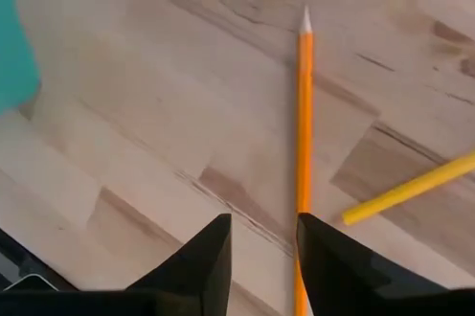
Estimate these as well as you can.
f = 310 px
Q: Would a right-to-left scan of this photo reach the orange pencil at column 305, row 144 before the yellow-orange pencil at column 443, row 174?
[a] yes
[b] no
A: b
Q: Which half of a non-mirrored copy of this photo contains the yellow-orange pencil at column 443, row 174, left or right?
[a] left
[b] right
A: b
